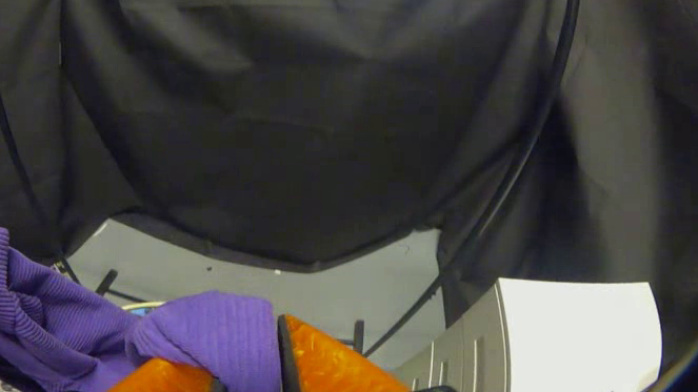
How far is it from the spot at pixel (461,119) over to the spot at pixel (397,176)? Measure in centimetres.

29.4 cm

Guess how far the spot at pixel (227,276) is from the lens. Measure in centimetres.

103.2 cm

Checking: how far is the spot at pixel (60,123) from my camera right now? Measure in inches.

29.3 in

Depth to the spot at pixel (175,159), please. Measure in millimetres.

929 mm

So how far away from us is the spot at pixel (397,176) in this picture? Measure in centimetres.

109.9 cm

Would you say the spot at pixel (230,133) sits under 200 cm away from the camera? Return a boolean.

True

